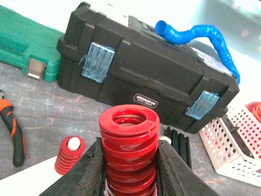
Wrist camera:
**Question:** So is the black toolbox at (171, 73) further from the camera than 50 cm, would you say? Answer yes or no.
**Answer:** no

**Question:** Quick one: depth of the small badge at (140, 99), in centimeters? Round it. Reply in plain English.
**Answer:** The small badge at (140, 99) lies at roughly 39 cm from the camera.

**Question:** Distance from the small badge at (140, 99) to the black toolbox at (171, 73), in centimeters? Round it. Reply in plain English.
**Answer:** The distance separating the black toolbox at (171, 73) and the small badge at (140, 99) is roughly 9 cm.

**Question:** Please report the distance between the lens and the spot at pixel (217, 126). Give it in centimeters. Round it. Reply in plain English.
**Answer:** The spot at pixel (217, 126) has a depth from the camera of 41 cm.

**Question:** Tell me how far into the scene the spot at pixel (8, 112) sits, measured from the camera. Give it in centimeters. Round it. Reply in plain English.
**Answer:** The camera sees the spot at pixel (8, 112) at a depth of 25 cm.

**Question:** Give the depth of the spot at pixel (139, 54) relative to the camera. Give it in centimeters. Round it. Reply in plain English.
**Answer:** The camera sees the spot at pixel (139, 54) at a depth of 32 cm.

